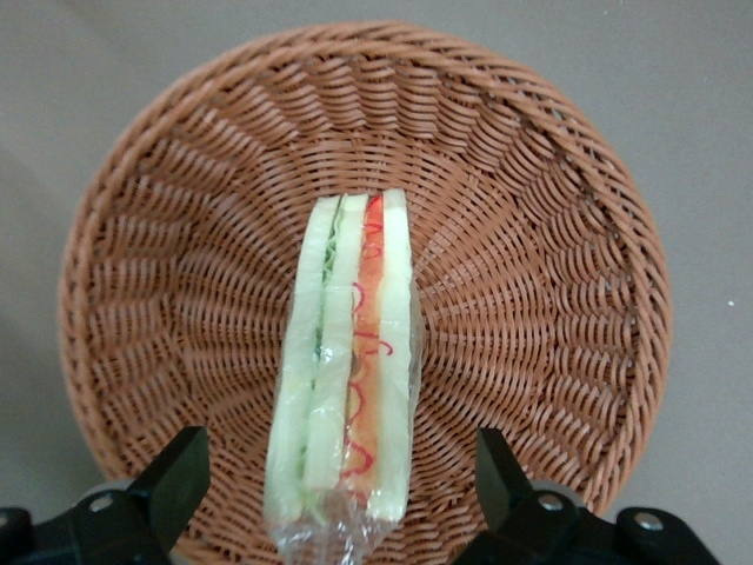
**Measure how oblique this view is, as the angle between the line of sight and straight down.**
8 deg

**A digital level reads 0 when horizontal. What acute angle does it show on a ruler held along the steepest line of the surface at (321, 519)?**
14 deg

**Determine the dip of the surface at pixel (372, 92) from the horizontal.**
59 deg

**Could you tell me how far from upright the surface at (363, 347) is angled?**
52 deg

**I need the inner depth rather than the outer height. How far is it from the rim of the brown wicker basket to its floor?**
4.4 centimeters

